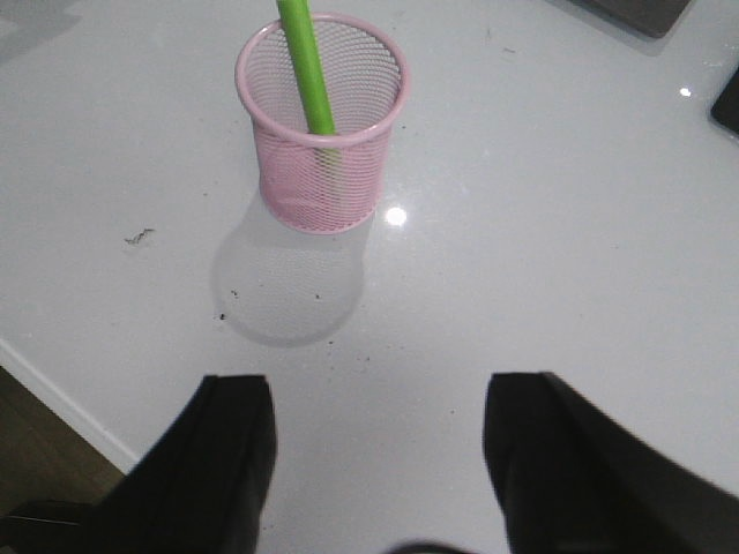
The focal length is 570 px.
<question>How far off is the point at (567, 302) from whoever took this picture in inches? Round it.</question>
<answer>14</answer>
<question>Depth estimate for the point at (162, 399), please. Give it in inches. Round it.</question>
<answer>12</answer>
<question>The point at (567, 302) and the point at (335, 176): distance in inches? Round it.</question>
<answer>7</answer>
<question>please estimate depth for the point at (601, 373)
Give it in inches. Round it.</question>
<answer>13</answer>
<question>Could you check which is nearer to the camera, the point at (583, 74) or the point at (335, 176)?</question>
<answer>point at (335, 176)</answer>
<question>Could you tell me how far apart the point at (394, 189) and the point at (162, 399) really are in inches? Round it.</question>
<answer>8</answer>
